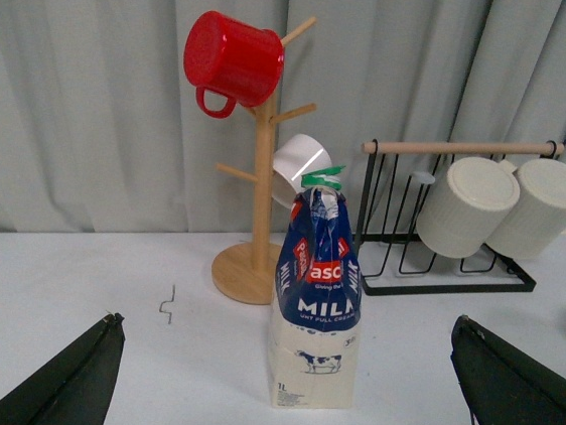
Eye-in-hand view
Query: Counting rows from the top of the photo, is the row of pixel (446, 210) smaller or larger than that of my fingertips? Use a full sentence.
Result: The row number is smaller for pixel (446, 210).
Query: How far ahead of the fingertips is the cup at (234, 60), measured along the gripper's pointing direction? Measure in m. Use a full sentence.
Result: The approach depth from the fingertips to the cup at (234, 60) is about 0.297 m.
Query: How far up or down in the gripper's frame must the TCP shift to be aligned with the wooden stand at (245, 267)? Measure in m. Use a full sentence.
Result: The TCP, moving up or down in the tool frame to center on the wooden stand at (245, 267), needs to go 0.234 m down.
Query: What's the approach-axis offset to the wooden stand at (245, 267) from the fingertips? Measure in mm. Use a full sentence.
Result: In the gripper's forward direction, the gap from the tips to the wooden stand at (245, 267) measures 361 mm.
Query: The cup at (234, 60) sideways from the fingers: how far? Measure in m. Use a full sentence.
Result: The arm's lateral step to align the jaws with the cup at (234, 60) is 0.017 m to the left.
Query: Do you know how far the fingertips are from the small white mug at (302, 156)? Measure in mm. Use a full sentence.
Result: The small white mug at (302, 156) lies roughly 394 mm from the fingertips.
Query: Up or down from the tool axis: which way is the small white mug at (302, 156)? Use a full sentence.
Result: In the end effector's frame, pointing straight at the small white mug at (302, 156) requires the gripper to move down.
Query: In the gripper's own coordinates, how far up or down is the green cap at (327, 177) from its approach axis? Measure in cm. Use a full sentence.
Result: The TCP, moving up or down in the gripper's frame to center on the green cap at (327, 177), needs to go 4.3 cm down.
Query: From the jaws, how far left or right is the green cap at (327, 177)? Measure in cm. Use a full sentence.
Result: Relative to the jaws, the side-to-side position of the green cap at (327, 177) is 5.3 cm to the right.
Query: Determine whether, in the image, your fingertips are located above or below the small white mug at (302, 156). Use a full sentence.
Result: In the image, the fingertips are below the small white mug at (302, 156).
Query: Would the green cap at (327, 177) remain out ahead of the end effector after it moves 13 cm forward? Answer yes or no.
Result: Yes.
